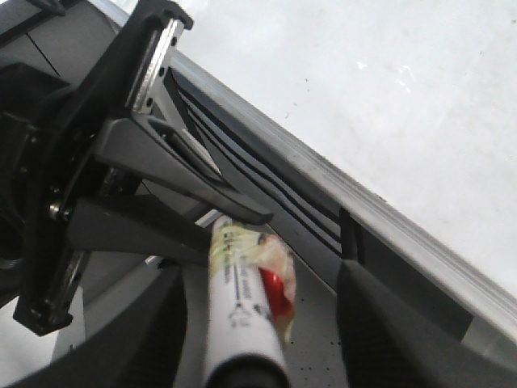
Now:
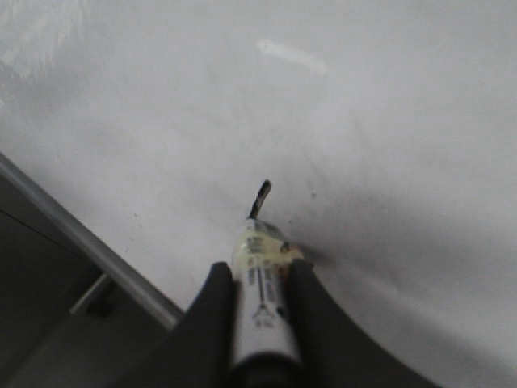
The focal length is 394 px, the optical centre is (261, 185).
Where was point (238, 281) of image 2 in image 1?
on the gripper
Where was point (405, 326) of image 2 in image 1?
out of view
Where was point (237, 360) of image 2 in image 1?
on the gripper
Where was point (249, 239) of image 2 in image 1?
moved
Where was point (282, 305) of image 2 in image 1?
on the gripper
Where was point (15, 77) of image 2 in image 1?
out of view
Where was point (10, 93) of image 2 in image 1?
out of view
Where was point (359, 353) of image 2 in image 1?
on the gripper
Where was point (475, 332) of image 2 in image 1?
out of view
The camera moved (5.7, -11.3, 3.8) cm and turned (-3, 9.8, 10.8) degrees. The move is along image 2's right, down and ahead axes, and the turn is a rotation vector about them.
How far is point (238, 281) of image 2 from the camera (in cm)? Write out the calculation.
Match in image 1: it moves with the camera, so can't triangulate
Estimated depth ≈ 9.8 cm
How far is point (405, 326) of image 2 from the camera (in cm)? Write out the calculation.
Match in image 1: out of view, so can't triangulate
Estimated depth ≈ 15.7 cm
